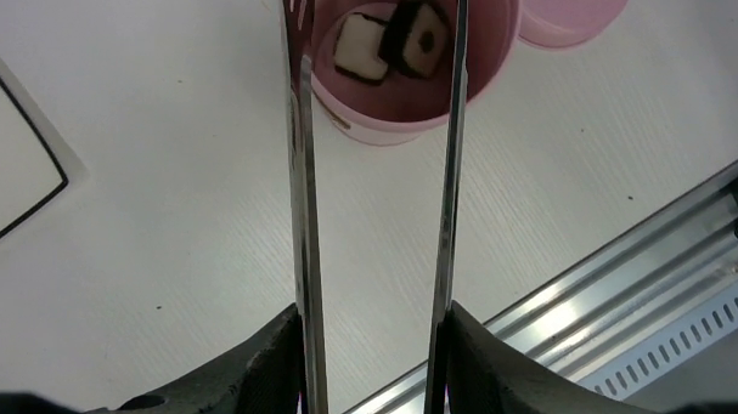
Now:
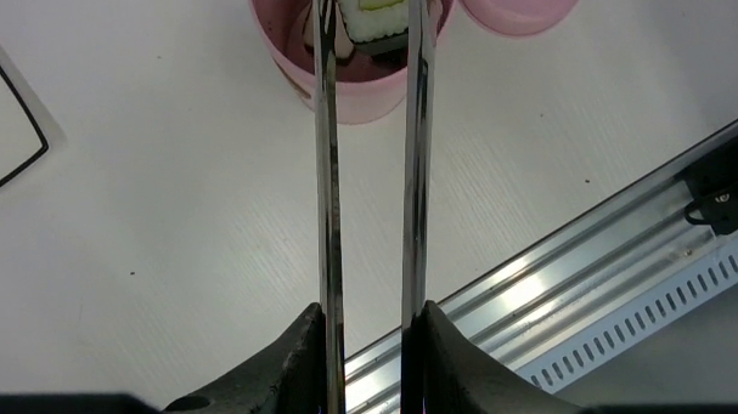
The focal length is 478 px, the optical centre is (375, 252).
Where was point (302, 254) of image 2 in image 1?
[334, 282]
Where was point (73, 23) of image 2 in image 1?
[89, 49]
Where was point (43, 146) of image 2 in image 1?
[63, 181]
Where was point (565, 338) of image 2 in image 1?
[608, 360]
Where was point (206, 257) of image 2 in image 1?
[234, 289]
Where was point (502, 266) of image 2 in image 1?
[542, 288]
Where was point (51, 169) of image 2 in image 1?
[71, 202]
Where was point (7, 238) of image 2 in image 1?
[28, 275]
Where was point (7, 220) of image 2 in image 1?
[27, 256]
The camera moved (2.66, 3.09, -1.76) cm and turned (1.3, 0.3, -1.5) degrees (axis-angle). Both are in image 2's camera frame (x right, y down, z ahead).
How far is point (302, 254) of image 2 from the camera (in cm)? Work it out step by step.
In image 1: (334, 282)
Lens distortion: small
Corrected for the turn = (334, 282) rotated by (-1.3, -0.3, 1.5) degrees = (330, 292)
Shift in y = 292 − 254 = 38 px
Pixels from centre = 292 − 252 = 40 px
Depth = (focal length × move down − pixels from centre × move ahead) / shift = (478 × 3.09 − 40 × (-1.76)) / 38 = (1477.02 − (-70.4)) / 38 = 1547.42 / 38 = 40.7 cm
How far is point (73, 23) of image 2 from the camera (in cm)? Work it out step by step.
In image 1: (89, 49)
Lens distortion: small
Corrected for the turn = (89, 49) rotated by (-1.3, -0.3, 1.5) degrees = (94, 54)
Shift in y = 54 − 23 = 31 px
Pixels from centre = 54 − 252 = -198 px
Depth = (focal length × move down − pixels from centre × move ahead) / shift = (478 × 3.09 − (-198) × (-1.76)) / 31 = (1477.02 − 348.48) / 31 = 1128.54 / 31 = 36.4 cm
